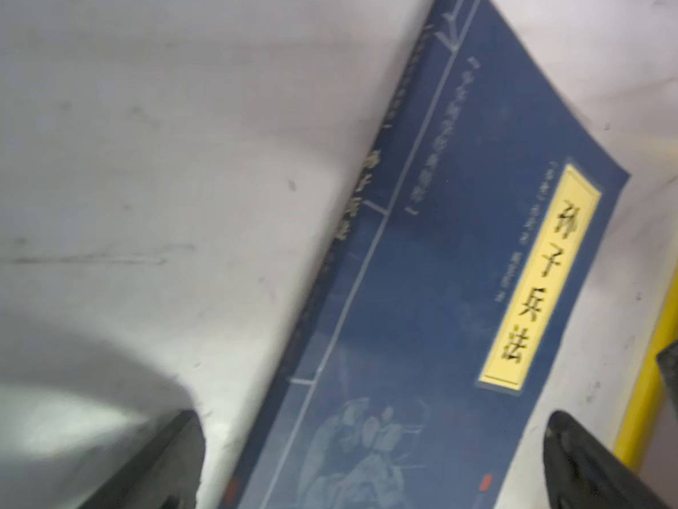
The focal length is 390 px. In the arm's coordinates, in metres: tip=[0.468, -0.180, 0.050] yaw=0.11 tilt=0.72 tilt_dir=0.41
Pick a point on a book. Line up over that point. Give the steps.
Book: at (416, 364)
Going straight down, the gripper lands at: (321, 385)
Gap right in the image ~ 0.035 m
Gap up in the image ~ -0.008 m (as if seen from straight overhead; perspective puts the point's pixel above the landing spot)
Image right, in the arm's axes = (cos(yaw), sin(yaw)) = (cos(0.11), sin(0.11)) = (0.994, 0.110)
Image up, in the arm's axes = (-sin(yaw), cos(yaw)) = (-0.110, 0.994)
Move = gap right * image right + gap up * image up = 0.035 * (0.994, 0.110) + (-0.008) * (-0.110, 0.994) = (0.036, -0.004) m
Goal = tip + move = (0.468, -0.180) + (0.036, -0.004) = (0.504, -0.184) m
Distance to move = sqrt(0.036**2 + (-0.004)**2) = 0.036 m
Lined up to begin with (within 0.02 m)? 0.036 >= 0.02, so no
